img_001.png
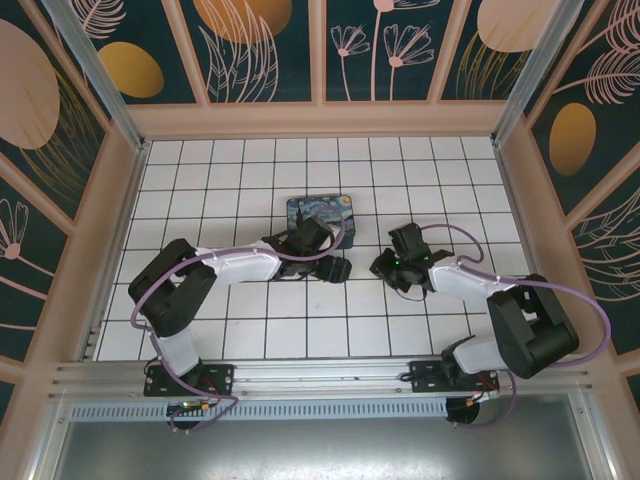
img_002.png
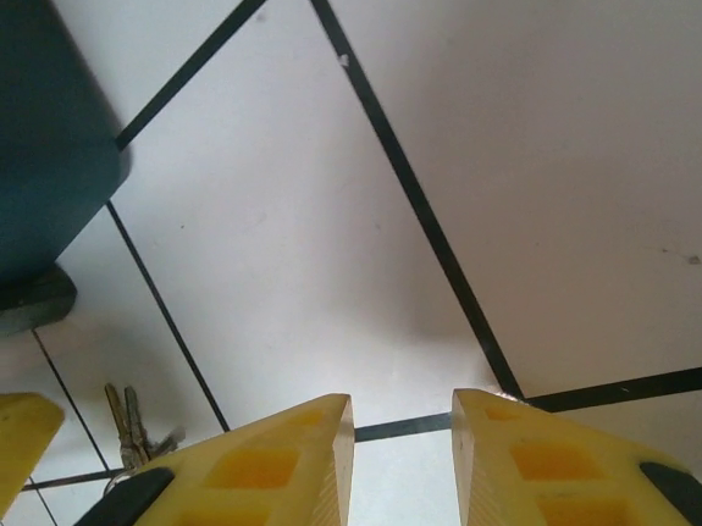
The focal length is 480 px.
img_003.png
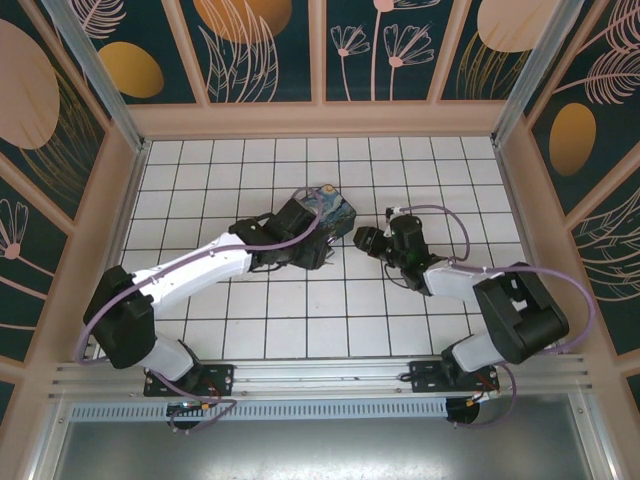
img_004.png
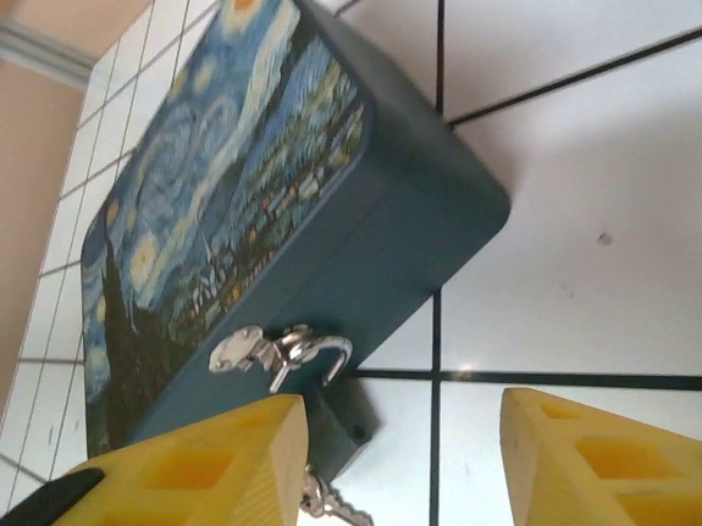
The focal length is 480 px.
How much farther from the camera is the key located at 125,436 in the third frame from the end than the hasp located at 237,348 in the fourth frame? 40 mm.
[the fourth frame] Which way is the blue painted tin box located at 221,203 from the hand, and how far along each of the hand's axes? Left: 56 mm, then up: 14 mm, then forward: 74 mm.
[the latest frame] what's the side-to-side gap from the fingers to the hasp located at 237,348 Left: 49 mm.
